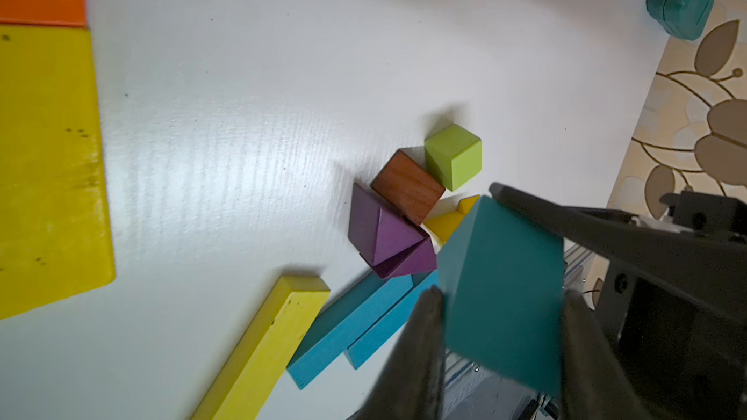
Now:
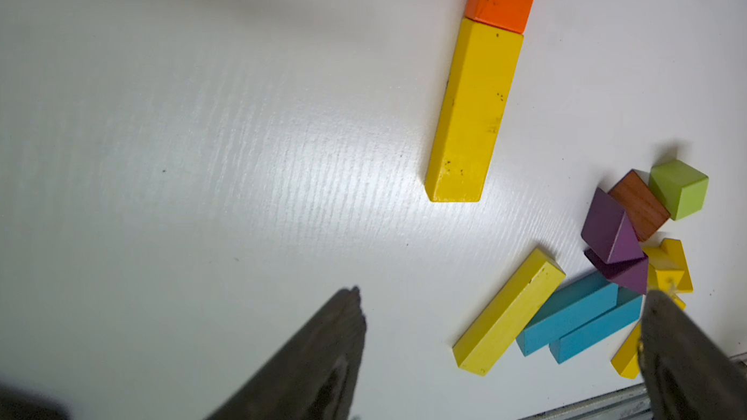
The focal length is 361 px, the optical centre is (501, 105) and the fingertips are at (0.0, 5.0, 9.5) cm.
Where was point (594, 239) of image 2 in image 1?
[361, 241]
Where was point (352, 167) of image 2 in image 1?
out of view
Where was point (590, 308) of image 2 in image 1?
[378, 305]
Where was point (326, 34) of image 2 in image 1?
out of view
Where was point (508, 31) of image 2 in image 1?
[41, 26]
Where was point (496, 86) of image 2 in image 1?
[61, 118]
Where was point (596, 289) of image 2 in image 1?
[376, 289]
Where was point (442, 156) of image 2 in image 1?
out of view
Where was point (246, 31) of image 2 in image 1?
out of view
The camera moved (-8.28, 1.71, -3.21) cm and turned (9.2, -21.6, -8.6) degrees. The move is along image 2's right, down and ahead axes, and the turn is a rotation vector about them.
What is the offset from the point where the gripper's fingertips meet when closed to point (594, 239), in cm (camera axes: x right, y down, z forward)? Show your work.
In image 1: (361, 241)
Lens distortion: small
Corrected for the turn = (361, 241) rotated by (-9.2, 21.6, 8.6) degrees = (476, 285)
Shift in x = 476 - 594 = -118 px
Pixels from centre = 476 - 501 = -25 px
Depth = (focal length × move right - pixels from centre × move ahead) / shift = (361 × (-8.28) - (-25) × (-3.21)) / (-118) = (-2989.08 - 80.25) / (-118) = -3069.33 / (-118) = 26.0 cm
Right of the camera ≈ 6.7 cm
Down from the camera ≈ 9.1 cm
From the fingertips = (right, down, depth) - fingertips = (6.7, 9.1, 26.0) - (0.0, 5.0, 9.5) = (6.7, 4.1, 16.5) cm
Between the fingers? no
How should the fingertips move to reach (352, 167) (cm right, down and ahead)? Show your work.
In image 1: out of view, so can't triangulate
Depth by eye ≈ 17.7 cm
Right of the camera = (x - centre x) × depth / focal length = (352 - 501) × 17.7 / 361 = -7.3 cm
Down from the camera = (y - centre y) × depth / focal length = (167 - 105) × 17.7 / 361 = 3.0 cm
From the fingertips = (right, down, depth) - fingertips = (-7.3, 3.0, 17.7) - (0.0, 5.0, 9.5) = (-7.3, -2.0, 8.2) cm
Between the fingers? no
